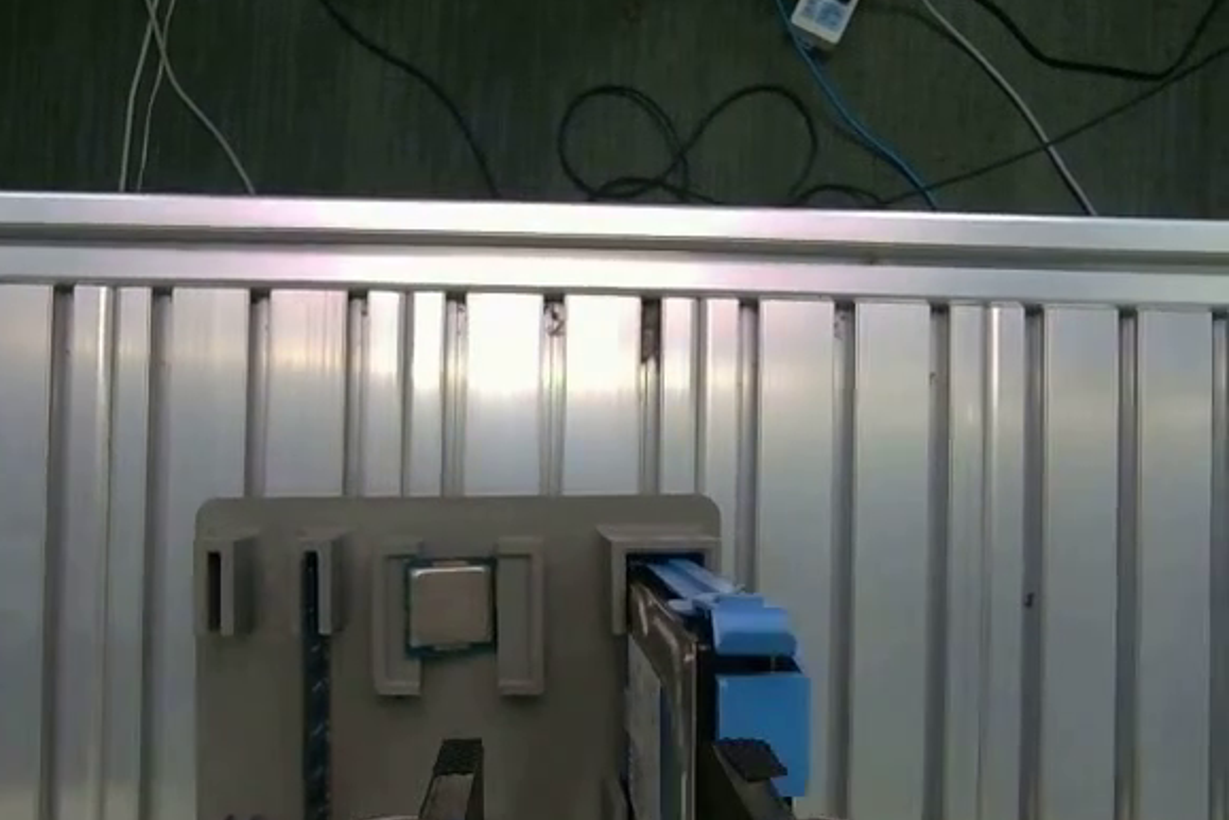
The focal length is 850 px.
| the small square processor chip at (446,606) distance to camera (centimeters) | 32 |
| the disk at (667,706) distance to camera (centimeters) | 21 |
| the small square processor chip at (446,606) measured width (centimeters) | 3 |
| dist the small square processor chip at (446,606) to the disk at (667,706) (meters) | 0.13 |
